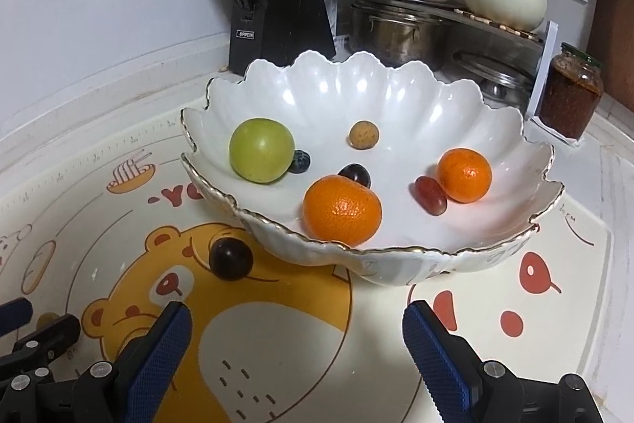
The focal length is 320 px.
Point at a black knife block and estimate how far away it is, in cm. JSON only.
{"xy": [276, 4], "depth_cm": 36.5}
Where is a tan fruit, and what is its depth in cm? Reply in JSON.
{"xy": [364, 133], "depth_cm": 26.8}
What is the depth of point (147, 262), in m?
0.20
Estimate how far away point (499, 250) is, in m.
0.12
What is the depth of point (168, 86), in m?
0.44
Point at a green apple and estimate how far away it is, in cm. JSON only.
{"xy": [262, 150], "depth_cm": 21.7}
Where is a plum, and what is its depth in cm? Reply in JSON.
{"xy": [230, 258], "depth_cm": 18.3}
